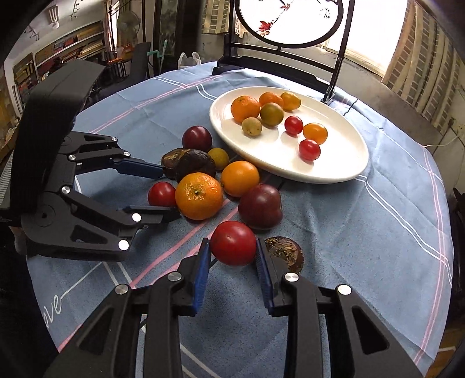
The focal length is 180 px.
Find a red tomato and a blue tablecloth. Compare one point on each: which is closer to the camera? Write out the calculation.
Red tomato: pixel (232, 246), depth ≈ 10.9 cm
Blue tablecloth: pixel (363, 247), depth ≈ 15.9 cm
Compare the depths: 10.9 < 15.9
Closer: red tomato
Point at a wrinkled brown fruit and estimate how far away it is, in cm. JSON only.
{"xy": [286, 252], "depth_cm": 13.5}
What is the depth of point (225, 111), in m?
0.265
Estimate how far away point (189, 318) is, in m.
0.115
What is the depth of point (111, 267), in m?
0.129
